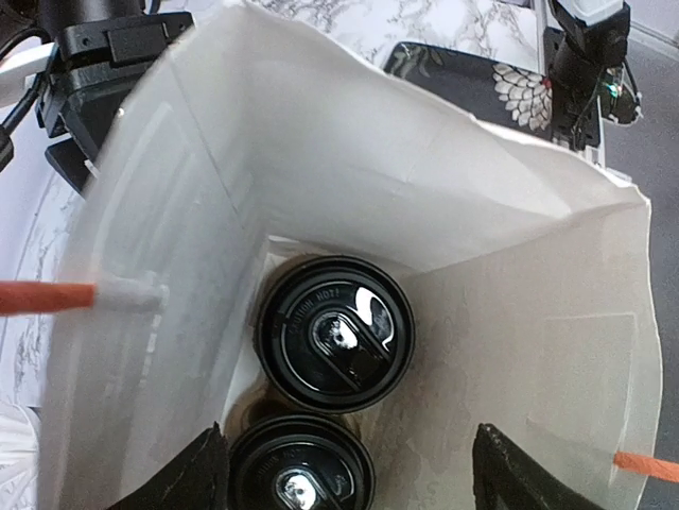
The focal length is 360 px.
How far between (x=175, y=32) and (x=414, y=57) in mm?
315

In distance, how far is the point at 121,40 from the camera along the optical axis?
0.351 feet

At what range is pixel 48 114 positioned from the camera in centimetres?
12.2

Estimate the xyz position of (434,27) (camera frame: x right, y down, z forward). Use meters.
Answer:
(0.119, -0.316, 0.402)

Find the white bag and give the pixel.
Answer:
[350, 181]

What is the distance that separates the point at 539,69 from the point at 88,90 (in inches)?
18.43

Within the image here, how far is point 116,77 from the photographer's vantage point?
0.109m

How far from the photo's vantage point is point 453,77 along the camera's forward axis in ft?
1.189

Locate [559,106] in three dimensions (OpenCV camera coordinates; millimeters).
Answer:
(250, -182, 342)

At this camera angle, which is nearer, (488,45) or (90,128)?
(90,128)

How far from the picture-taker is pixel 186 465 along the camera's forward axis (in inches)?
2.74

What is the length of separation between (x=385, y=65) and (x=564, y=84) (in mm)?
221

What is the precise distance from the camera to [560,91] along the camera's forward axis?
34.6 centimetres

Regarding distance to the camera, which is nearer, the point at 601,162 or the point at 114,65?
the point at 114,65

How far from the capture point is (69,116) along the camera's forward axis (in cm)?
10.5

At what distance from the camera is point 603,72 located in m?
0.292

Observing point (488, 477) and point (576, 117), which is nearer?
point (488, 477)

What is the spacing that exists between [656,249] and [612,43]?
0.225m
